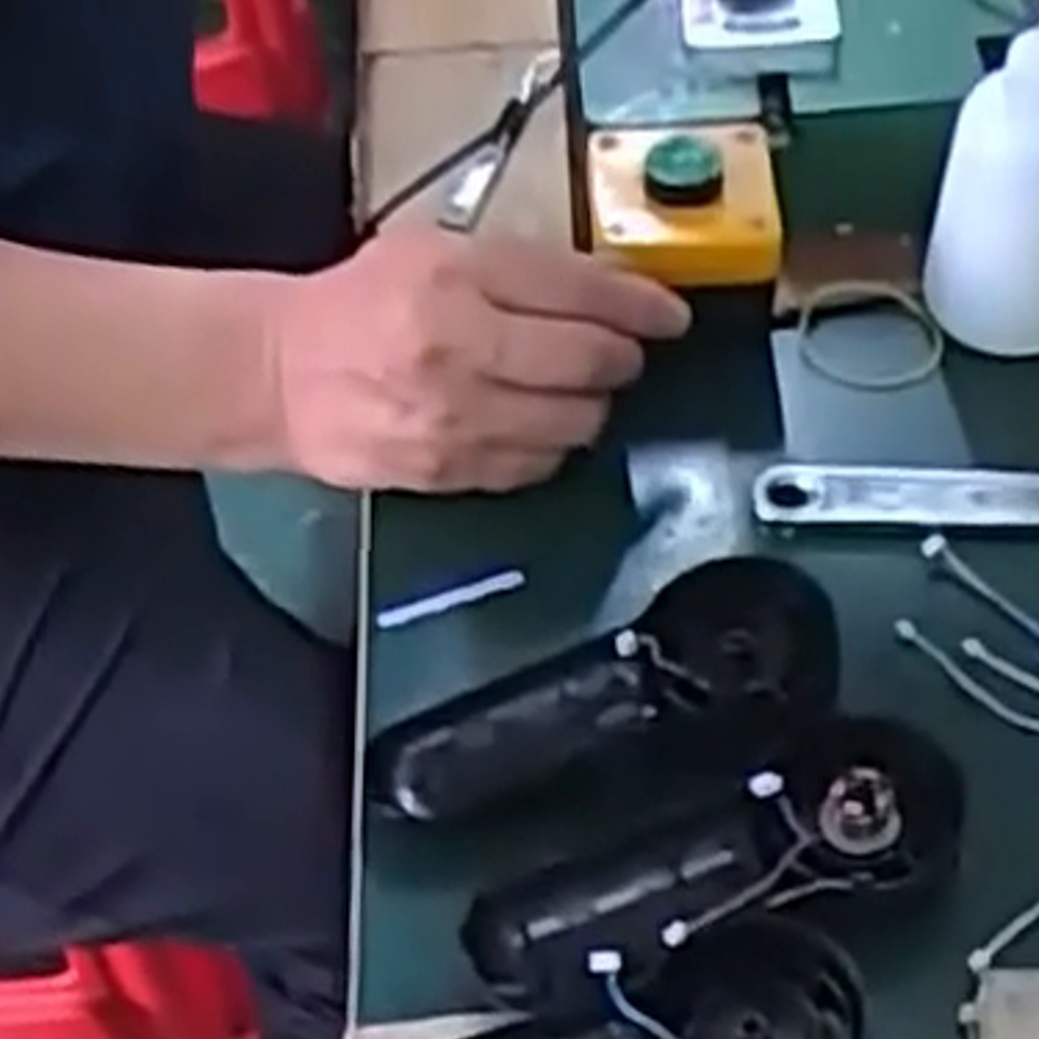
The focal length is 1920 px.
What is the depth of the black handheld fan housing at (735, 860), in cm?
54.1
